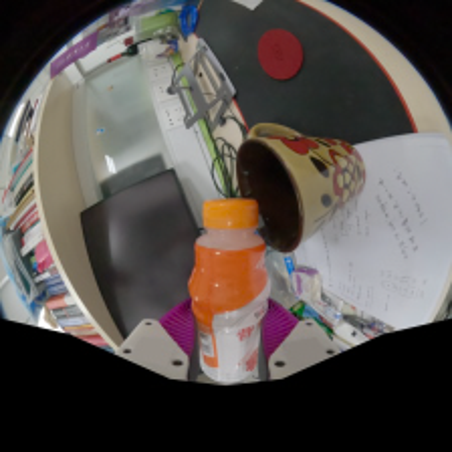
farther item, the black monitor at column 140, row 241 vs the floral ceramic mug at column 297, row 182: black monitor
